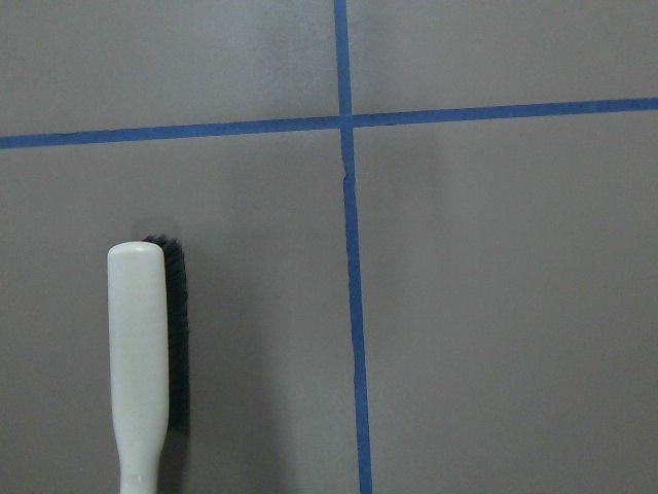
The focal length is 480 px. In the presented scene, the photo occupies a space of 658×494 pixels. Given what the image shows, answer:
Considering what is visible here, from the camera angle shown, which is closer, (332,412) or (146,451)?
(146,451)

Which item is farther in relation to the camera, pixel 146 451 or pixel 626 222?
pixel 626 222

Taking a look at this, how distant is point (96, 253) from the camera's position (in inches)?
15.12

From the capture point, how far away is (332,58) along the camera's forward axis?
0.386 meters

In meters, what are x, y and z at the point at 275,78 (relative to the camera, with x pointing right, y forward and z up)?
(-0.045, 0.386, 0.135)

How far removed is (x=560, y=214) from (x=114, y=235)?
1.183 ft

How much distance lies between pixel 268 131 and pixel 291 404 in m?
0.221

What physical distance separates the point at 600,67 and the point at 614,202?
0.362 ft

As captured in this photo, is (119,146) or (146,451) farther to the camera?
(119,146)

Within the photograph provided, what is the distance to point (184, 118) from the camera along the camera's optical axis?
385 millimetres

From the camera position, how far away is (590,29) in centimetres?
38.7

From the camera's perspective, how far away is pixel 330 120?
385mm

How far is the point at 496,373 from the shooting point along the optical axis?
38.1 cm

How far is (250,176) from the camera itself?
1.262 feet

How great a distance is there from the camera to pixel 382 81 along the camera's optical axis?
0.386 meters

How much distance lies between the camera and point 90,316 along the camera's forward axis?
384 millimetres

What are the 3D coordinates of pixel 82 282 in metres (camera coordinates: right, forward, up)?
(-0.200, 0.384, -0.030)

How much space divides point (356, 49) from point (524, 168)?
16.7 centimetres

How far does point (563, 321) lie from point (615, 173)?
0.127 meters

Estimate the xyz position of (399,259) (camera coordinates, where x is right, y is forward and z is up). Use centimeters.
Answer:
(5.6, 38.3, -1.2)

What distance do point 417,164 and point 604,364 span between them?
220 millimetres
